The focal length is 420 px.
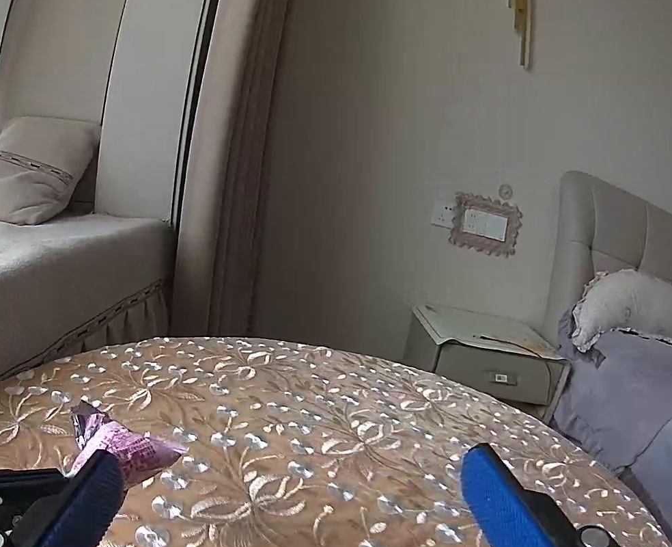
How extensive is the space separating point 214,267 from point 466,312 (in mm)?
912

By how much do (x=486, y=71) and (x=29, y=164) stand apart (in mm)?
1502

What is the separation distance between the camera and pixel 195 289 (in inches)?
37.83

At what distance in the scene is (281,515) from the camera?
0.285 m

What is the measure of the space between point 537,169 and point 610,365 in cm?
76.3

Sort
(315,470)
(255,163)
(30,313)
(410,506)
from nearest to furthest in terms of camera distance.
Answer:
(410,506) < (315,470) < (30,313) < (255,163)

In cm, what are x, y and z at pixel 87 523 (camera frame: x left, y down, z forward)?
(5.7, 5.6, 7.2)

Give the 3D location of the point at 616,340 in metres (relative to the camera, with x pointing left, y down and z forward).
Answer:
(-0.883, 0.169, 1.089)

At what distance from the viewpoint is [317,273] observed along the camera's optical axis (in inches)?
58.36

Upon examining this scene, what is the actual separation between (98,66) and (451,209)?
1239mm

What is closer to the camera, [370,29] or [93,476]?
[93,476]

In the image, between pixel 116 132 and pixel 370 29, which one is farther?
pixel 370 29

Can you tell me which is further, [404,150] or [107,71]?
[404,150]

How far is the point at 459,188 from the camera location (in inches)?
56.83

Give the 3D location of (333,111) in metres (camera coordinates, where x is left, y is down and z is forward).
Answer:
(-0.002, -0.559, 1.370)

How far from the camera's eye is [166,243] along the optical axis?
38.49 inches

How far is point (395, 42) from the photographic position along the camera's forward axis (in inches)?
52.29

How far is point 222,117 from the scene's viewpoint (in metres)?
0.889

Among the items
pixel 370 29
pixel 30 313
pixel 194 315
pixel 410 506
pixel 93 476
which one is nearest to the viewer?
pixel 93 476

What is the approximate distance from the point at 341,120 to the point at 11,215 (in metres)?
1.051

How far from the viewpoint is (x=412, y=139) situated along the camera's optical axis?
1.404 metres

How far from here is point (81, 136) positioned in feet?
3.185

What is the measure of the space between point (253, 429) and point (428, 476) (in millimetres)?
184
